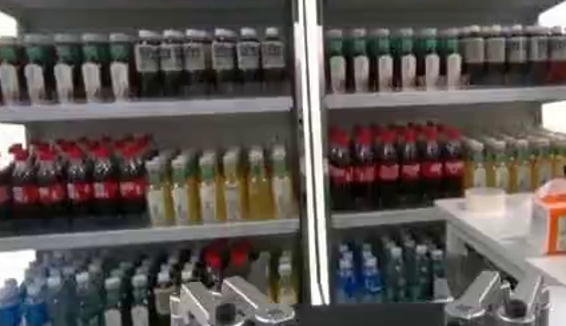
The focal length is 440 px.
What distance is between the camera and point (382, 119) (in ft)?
5.30

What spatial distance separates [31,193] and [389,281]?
106.2 cm

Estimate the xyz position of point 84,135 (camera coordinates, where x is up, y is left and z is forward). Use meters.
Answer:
(0.093, 0.679, 1.643)

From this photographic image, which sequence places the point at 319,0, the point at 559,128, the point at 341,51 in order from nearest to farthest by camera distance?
the point at 319,0 < the point at 341,51 < the point at 559,128

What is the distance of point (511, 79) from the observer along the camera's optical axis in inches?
53.38

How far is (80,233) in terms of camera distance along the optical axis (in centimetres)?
130.3

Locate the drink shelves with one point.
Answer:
[260, 119]

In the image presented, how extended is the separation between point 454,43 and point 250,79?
63.8cm

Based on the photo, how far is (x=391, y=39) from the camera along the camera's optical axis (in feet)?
4.35

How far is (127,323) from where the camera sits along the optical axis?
1.36 meters

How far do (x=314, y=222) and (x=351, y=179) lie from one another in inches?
7.95

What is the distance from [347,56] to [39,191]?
96.0 cm

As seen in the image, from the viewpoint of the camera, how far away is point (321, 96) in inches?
46.69

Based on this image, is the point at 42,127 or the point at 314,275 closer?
the point at 314,275

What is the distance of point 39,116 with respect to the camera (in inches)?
51.77

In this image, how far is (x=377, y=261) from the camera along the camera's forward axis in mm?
1381

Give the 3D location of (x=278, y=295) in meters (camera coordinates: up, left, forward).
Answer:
(-0.406, 0.011, 1.357)

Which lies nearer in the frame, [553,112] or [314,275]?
[314,275]
